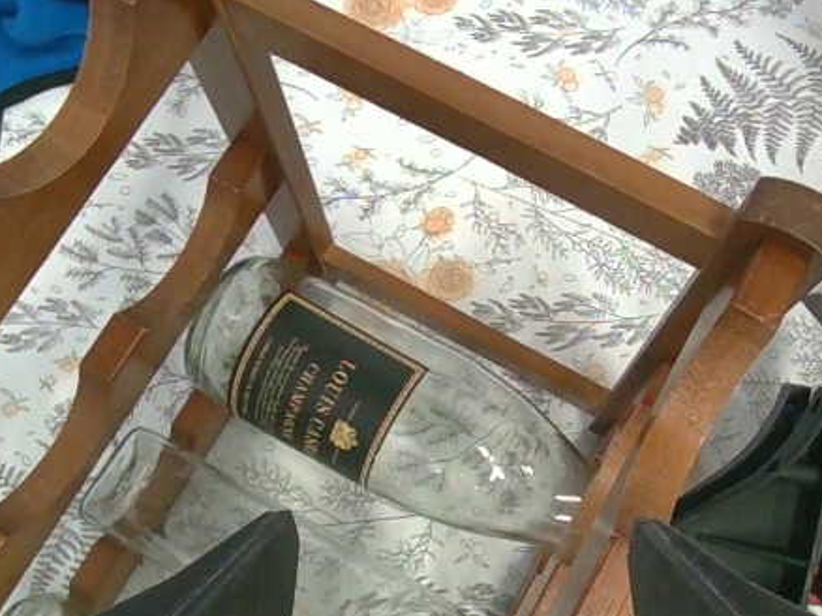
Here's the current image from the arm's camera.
Relative to my fingers, the black label seen at (323,382) is on my left.
Laterally, the wine rack seen at (218,19) lies away from the gripper tips by 8.3cm left.
Depth-wise, along the approach, the black label seen at (323,382) lies in front of the fingers by 16.7cm.
